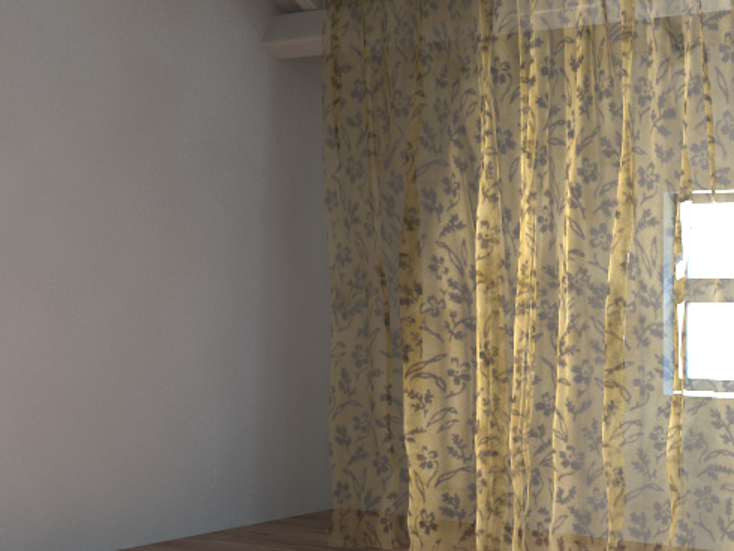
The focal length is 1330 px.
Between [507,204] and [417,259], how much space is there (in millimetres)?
9435

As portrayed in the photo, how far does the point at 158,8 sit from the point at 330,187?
36.4 ft

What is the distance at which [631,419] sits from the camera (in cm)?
1396

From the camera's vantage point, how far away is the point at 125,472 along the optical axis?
601 centimetres

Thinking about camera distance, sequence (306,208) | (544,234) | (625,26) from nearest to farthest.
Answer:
1. (306,208)
2. (544,234)
3. (625,26)

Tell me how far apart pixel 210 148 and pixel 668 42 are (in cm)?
734

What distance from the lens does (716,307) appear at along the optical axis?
12.0 meters

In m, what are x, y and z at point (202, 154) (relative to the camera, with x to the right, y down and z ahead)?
(-0.77, -0.57, 6.37)

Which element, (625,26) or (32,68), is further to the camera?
(625,26)

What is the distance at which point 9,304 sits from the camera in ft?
18.1

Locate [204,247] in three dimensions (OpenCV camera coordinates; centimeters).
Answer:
(-76, -14, 638)

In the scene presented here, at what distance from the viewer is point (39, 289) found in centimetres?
562

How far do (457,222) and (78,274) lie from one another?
34.0 feet

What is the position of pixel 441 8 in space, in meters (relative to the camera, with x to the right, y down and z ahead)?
(0.89, -3.23, 15.87)

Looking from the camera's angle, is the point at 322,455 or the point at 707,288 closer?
the point at 322,455

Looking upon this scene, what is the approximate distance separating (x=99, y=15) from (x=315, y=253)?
1.80 metres

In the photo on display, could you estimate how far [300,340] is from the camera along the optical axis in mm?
6945

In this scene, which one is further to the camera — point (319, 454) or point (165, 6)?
point (319, 454)

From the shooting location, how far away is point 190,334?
6.32 metres

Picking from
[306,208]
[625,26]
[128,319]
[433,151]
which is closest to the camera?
[128,319]

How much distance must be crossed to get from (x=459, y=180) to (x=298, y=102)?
29.9ft

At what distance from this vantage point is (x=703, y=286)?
44.8 ft

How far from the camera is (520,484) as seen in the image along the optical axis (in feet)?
68.5
